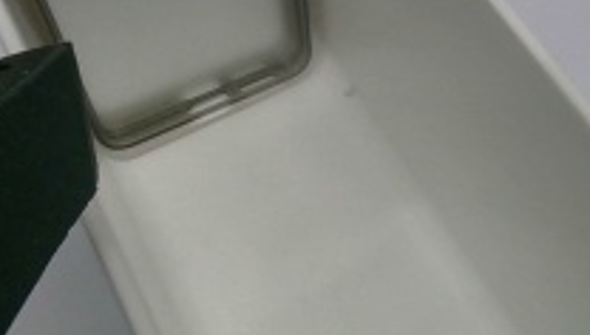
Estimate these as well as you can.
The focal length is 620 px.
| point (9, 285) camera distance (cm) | 7.5 |
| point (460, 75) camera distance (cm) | 15.2 |
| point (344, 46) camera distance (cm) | 21.1 |
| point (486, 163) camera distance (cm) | 16.1 |
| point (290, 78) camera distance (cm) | 22.2 |
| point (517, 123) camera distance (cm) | 13.9 |
